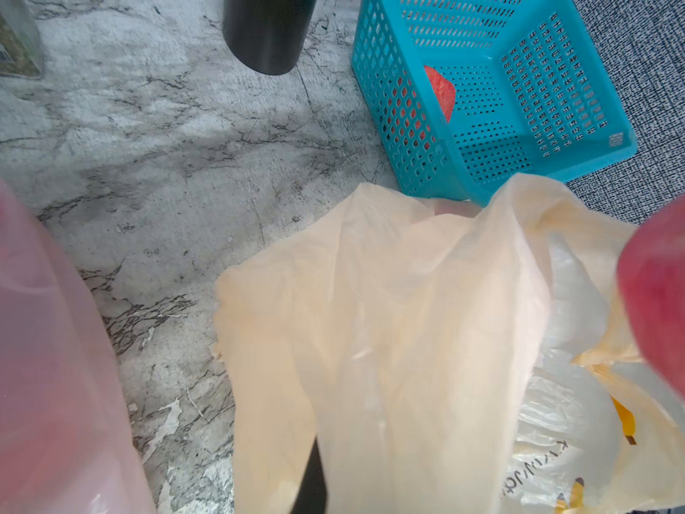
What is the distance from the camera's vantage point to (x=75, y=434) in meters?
0.112

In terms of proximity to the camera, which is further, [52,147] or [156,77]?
[156,77]

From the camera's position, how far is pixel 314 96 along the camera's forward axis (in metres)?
0.308

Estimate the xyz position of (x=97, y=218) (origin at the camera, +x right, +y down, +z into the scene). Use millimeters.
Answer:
(-176, -26, 200)

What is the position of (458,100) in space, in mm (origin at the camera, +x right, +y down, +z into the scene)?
(160, -203, 409)

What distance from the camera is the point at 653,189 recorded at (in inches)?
17.69

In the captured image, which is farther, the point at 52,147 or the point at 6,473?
the point at 52,147

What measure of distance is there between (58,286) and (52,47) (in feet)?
0.652

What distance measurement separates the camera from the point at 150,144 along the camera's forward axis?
226 mm

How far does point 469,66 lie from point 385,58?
0.251m

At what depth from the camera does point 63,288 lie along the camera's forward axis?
5.44 inches

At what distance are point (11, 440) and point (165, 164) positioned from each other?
187 millimetres

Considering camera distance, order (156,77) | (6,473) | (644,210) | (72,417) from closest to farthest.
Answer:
(6,473)
(72,417)
(156,77)
(644,210)

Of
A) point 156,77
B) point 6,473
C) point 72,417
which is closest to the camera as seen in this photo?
point 6,473

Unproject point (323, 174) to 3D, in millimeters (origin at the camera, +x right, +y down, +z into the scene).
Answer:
(-20, -77, 290)

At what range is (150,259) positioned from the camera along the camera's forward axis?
20.8cm

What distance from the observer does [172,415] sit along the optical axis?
0.631 feet

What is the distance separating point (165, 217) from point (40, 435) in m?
0.150

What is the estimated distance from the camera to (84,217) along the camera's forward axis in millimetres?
196

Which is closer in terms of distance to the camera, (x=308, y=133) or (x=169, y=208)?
(x=169, y=208)

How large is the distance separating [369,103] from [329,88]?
0.154ft

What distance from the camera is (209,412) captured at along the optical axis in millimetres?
202

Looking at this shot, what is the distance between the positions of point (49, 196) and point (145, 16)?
0.171 m
